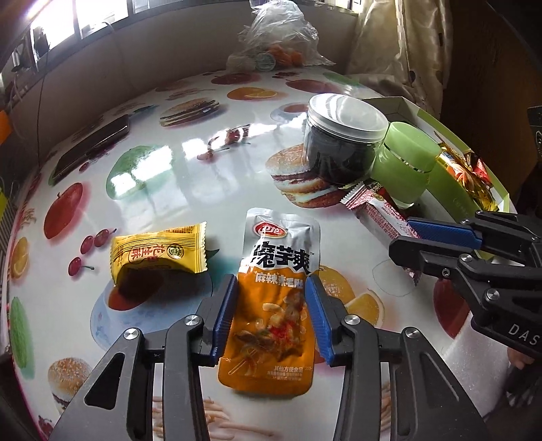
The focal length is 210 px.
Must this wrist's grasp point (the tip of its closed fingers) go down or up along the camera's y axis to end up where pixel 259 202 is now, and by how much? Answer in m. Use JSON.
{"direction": "up", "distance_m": 0.055}

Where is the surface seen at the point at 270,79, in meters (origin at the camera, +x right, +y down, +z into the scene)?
(0.003, -0.293, 0.336)

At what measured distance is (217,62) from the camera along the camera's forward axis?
0.40 meters

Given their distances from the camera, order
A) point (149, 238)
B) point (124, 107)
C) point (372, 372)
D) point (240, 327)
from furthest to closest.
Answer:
point (124, 107) → point (149, 238) → point (240, 327) → point (372, 372)

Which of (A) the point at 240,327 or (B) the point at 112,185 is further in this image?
(B) the point at 112,185

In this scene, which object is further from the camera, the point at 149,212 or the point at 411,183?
the point at 149,212

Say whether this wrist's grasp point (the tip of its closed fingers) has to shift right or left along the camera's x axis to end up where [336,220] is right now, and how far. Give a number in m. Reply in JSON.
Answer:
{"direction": "right", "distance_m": 0.052}

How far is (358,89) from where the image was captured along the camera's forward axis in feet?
1.07

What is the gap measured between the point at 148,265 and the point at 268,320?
85mm

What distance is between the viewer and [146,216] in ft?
0.51

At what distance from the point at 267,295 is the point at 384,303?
83mm

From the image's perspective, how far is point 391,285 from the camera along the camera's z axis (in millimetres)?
128

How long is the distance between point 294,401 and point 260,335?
5.0cm

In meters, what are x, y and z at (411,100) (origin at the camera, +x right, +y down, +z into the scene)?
(0.477, -0.426, 0.477)

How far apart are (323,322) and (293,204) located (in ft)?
0.34

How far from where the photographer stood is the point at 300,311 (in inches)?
4.31

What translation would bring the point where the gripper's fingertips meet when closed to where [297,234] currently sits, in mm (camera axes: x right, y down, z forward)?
(18, -30, 1)

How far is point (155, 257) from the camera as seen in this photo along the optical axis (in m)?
0.12

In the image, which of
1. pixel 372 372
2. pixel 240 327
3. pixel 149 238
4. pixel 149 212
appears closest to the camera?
pixel 372 372

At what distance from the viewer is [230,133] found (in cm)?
21.8

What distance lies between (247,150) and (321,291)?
0.16 meters

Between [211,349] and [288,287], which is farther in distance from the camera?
[288,287]

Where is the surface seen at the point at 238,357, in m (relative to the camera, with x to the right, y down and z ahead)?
(-0.016, 0.067, 0.092)

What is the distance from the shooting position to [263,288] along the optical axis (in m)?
0.11

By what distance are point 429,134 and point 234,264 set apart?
1.157 feet

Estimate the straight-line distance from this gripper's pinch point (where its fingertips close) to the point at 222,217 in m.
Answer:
0.06

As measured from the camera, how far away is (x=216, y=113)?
0.816 ft
